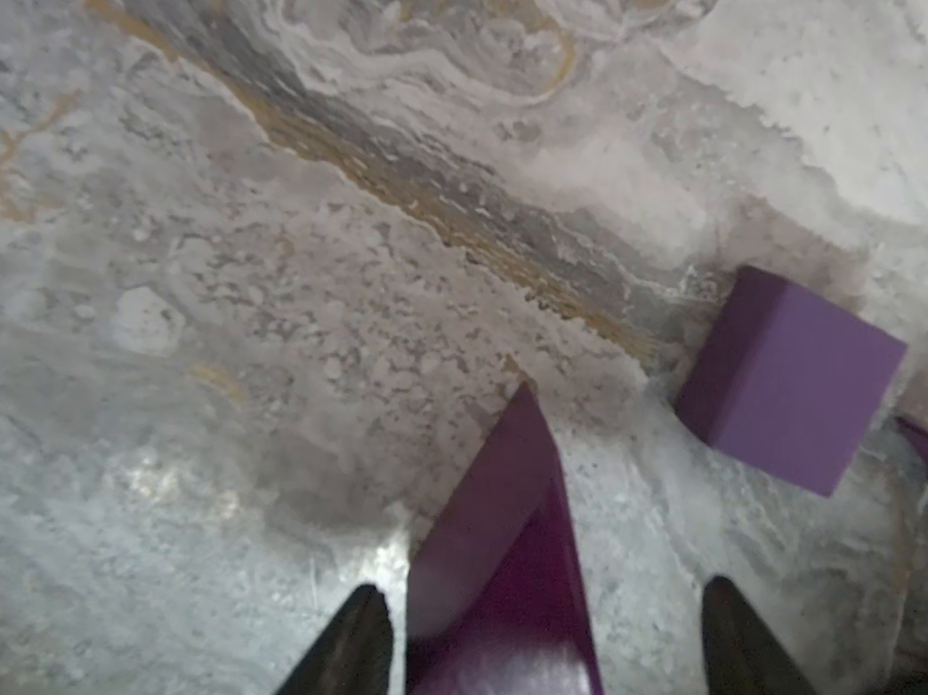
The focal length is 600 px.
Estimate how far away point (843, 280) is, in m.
0.117
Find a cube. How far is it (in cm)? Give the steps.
Location: (788, 380)
Endpoints: (705, 341), (871, 424)
Span in pixels = √((871 − 705)² + (424 − 341)²) = 186 px
True span ≈ 3.2 cm
Depth = focal length × true span ÷ span in pixels = 600 × 3.2 ÷ 186 = 10.3 cm
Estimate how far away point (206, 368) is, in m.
0.097
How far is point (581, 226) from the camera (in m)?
0.105
